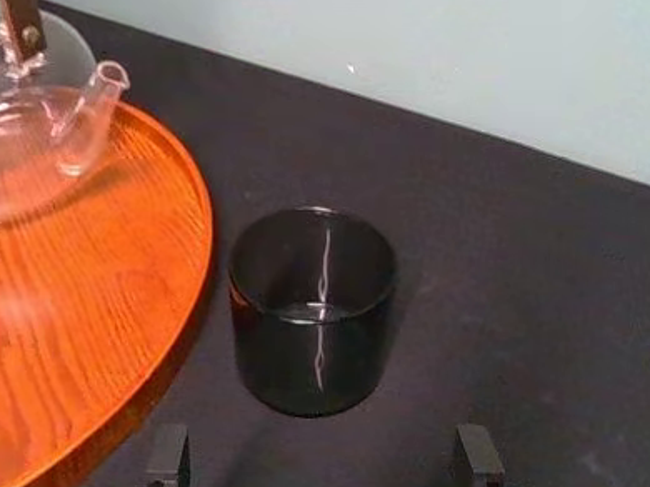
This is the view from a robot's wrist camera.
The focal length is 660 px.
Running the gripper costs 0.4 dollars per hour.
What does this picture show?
A dark glossy cup stands on a black surface beside a round orange-brown wooden tray holding a clear glass teapot, with a pale wall behind and gripper tips at the bottom edge.

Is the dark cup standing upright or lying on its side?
The dark cup is standing upright.

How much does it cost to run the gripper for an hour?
0.4 dollars

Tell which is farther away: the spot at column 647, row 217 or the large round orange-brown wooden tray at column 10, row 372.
spot at column 647, row 217

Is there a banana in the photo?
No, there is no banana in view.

